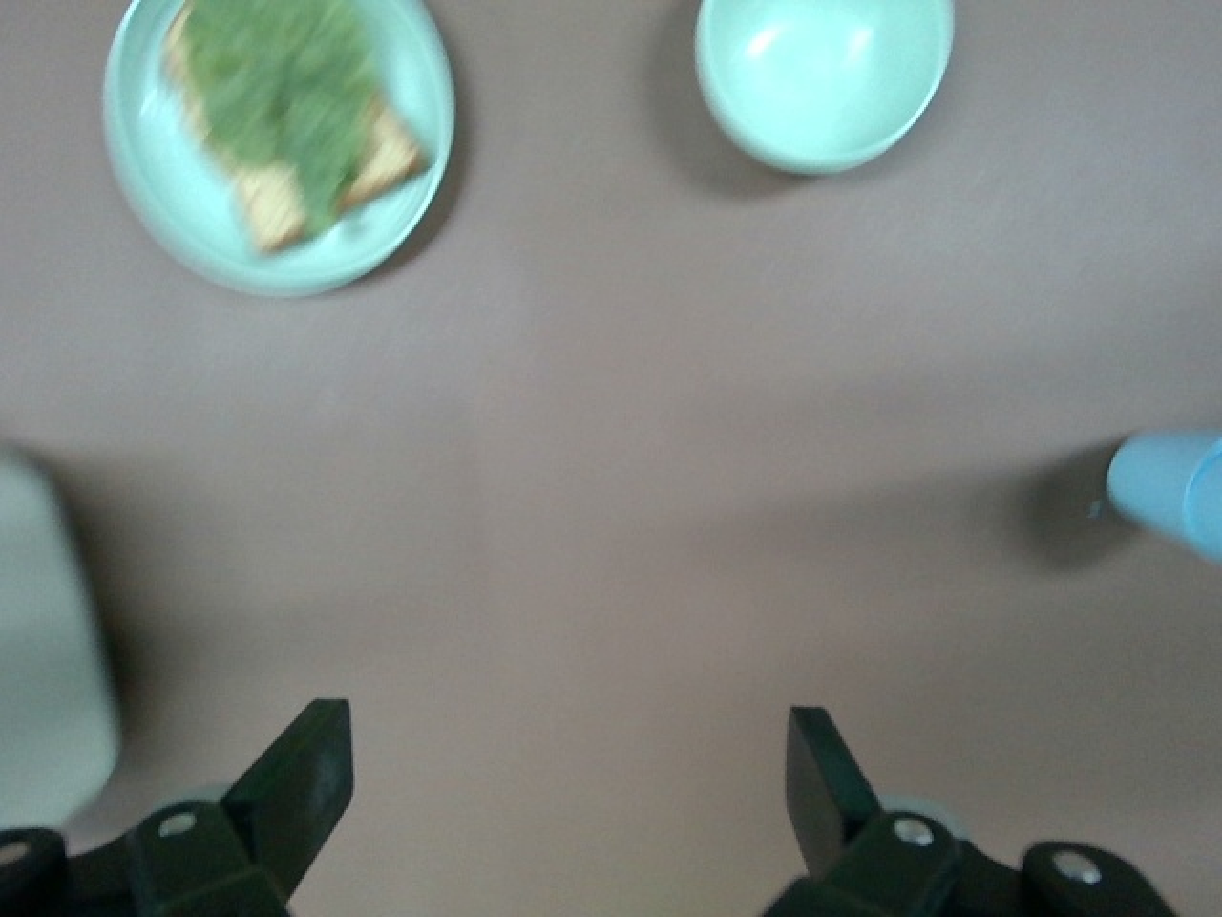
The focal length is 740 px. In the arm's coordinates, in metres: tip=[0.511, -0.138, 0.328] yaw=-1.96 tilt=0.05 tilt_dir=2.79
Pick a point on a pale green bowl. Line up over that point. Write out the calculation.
Pale green bowl: at (825, 77)
Going straight down, the gripper lands at: (601, 494)
Offset right in the image ≈ 0.139 m
Offset up in the image ≈ 0.253 m
Image right, in the arm's axes = (cos(yaw), sin(yaw)) = (cos(-1.96), sin(-1.96)) = (-0.379, -0.925)
Image up, in the arm's axes = (-sin(yaw), cos(yaw)) = (0.925, -0.379)
Move = offset right × image right + offset up × image up = 0.139 × (-0.379, -0.925) + 0.253 × (0.925, -0.379) = (0.181, -0.224) m
Goal = tip + move = (0.511, -0.138) + (0.181, -0.224) = (0.692, -0.362) m
Length of the move = √(0.181² + (-0.224)²) = 0.288 m
Lined up before moving (within 0.02 m)? 0.288 ≥ 0.02, so no
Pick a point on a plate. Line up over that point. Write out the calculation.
Plate: at (153, 191)
Going straight down, the gripper lands at: (601, 494)
Offset right in the image ≈ -0.264 m
Offset up in the image ≈ 0.192 m
Image right, in the arm's axes = (cos(yaw), sin(yaw)) = (cos(-1.96), sin(-1.96)) = (-0.379, -0.925)
Image up, in the arm's axes = (-sin(yaw), cos(yaw)) = (0.925, -0.379)
Move = offset right × image right + offset up × image up = -0.264 × (-0.379, -0.925) + 0.192 × (0.925, -0.379) = (0.278, 0.171) m
Goal = tip + move = (0.511, -0.138) + (0.278, 0.171) = (0.789, 0.033) m
Length of the move = √(0.278² + 0.171²) = 0.326 m
Lined up before moving (within 0.02 m)? 0.326 ≥ 0.02, so no
